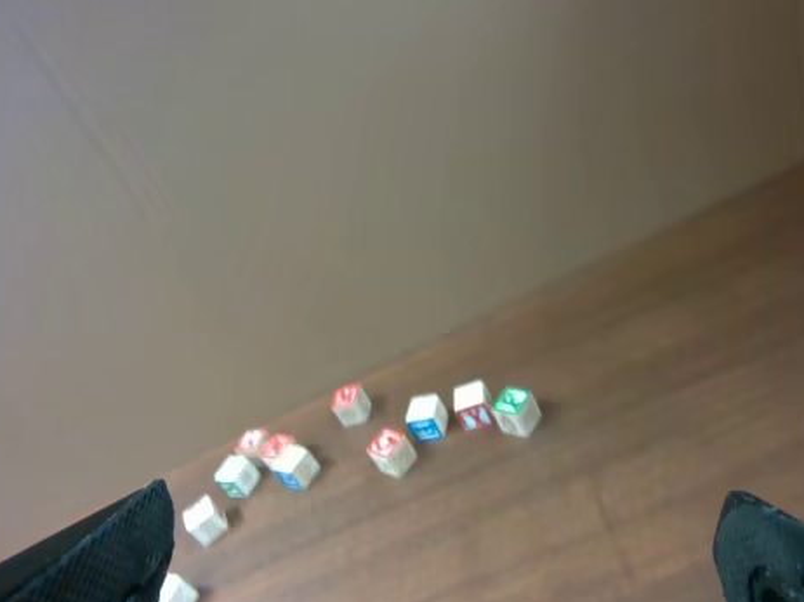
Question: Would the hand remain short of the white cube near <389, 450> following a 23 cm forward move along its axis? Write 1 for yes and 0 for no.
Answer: 1

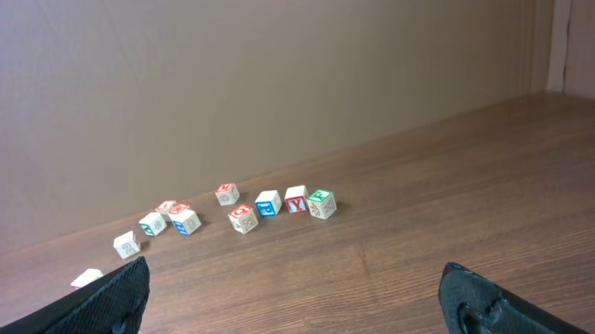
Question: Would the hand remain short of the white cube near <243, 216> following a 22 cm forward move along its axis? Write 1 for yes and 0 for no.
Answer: 1

